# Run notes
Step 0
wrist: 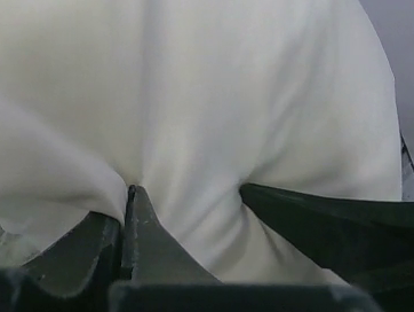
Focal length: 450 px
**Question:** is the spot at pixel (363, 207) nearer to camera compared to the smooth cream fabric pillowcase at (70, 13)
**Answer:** no

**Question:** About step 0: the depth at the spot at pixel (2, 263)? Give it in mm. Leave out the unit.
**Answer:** 305

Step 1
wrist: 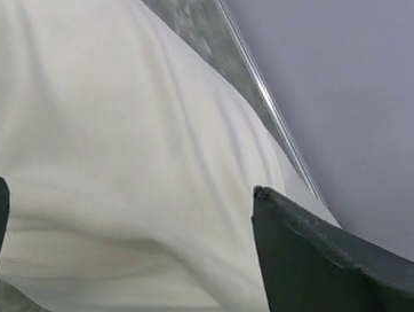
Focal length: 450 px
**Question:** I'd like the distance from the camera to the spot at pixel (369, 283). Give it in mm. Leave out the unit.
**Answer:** 77

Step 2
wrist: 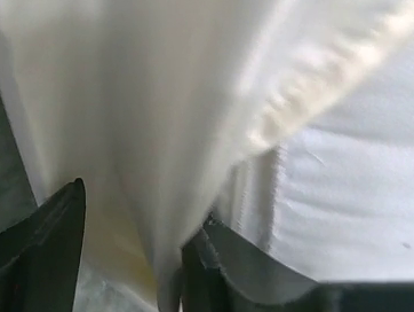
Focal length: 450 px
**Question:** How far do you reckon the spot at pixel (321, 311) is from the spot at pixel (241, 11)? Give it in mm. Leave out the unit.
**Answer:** 105

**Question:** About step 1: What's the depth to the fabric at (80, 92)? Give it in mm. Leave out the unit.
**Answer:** 270

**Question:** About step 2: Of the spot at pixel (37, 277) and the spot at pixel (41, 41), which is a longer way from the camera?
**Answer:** spot at pixel (41, 41)

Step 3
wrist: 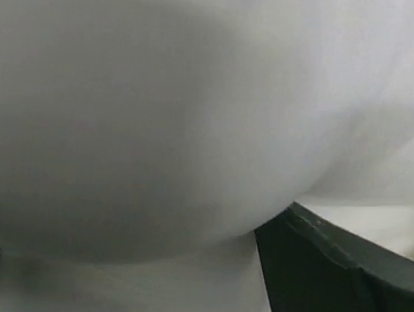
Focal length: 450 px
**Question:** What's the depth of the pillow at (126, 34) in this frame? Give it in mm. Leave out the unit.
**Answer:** 106

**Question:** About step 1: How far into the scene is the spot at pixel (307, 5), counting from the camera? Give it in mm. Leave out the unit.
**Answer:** 671

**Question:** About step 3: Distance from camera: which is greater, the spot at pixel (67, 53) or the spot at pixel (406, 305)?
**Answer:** spot at pixel (67, 53)

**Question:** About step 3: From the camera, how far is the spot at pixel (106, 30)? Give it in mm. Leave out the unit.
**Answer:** 104

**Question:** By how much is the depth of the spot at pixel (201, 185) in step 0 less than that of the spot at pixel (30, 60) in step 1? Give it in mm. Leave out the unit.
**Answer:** 70

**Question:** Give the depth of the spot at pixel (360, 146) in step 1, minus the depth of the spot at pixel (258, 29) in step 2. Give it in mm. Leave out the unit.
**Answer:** 565

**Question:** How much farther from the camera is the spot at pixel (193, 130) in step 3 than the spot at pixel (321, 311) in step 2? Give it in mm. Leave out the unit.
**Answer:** 84

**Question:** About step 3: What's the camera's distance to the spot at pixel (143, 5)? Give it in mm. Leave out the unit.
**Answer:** 106

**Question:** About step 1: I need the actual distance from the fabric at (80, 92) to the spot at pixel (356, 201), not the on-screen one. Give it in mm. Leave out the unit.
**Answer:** 565

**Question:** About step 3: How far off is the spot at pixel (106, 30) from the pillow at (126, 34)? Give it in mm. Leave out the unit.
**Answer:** 5

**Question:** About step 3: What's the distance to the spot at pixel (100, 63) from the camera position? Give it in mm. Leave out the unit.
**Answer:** 106

